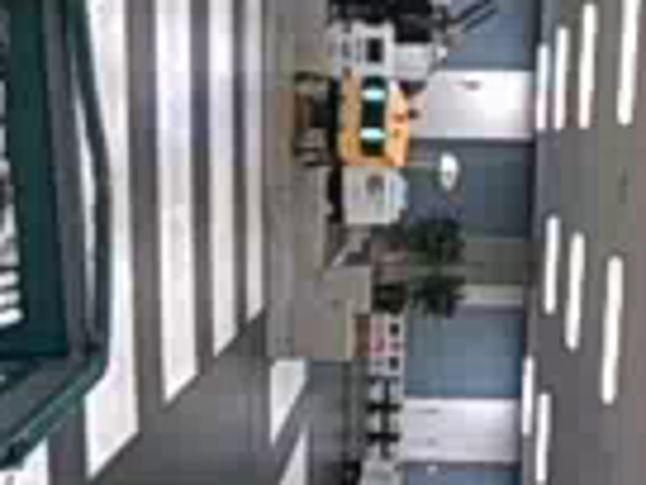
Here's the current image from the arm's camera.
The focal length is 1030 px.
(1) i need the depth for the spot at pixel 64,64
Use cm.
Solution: 49.2 centimetres
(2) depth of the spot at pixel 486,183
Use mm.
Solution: 10979 millimetres
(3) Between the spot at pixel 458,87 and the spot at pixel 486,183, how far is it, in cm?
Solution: 104.8 centimetres
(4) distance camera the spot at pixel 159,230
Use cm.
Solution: 406.3 centimetres
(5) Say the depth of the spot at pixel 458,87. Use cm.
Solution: 1106.6 centimetres
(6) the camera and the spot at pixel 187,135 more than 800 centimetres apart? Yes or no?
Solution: No
